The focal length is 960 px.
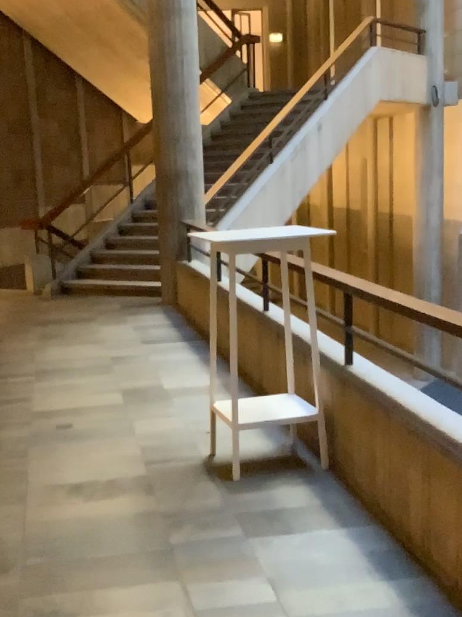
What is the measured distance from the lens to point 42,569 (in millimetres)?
3658

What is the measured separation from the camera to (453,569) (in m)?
3.34

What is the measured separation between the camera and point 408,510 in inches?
150

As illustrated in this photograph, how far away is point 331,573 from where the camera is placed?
3552 millimetres

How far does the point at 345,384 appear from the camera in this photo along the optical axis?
4.63 metres

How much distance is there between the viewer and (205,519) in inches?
162

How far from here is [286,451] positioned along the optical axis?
15.9ft

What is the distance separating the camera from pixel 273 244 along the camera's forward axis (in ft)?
15.5
